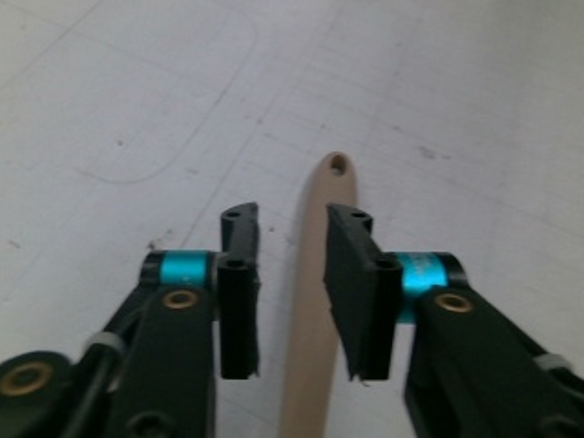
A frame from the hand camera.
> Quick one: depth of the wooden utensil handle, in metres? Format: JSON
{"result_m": 0.145}
